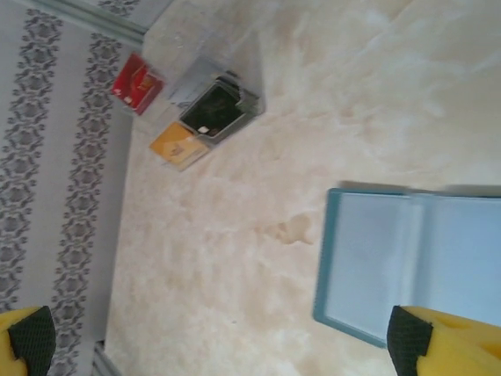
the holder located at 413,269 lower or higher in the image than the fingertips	higher
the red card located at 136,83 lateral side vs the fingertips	left
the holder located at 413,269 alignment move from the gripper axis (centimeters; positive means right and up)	[12.0, -6.3]
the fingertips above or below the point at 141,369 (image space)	above
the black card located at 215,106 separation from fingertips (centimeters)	31.9
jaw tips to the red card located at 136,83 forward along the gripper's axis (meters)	0.405
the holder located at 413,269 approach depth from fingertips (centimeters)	10.2
